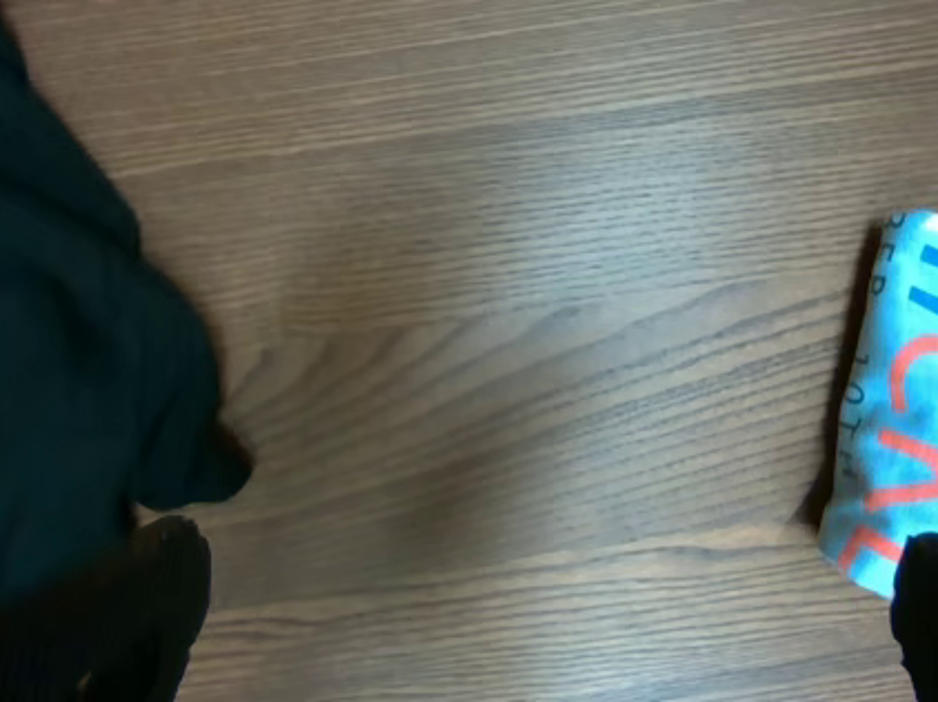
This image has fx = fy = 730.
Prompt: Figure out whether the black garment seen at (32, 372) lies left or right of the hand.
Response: Left

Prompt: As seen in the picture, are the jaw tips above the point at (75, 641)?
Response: Yes

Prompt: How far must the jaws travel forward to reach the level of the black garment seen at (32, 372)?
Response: 19.0 centimeters

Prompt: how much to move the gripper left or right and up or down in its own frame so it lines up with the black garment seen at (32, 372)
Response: 22.4 centimeters left; 8.8 centimeters down

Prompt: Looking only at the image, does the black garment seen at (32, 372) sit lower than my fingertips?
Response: No

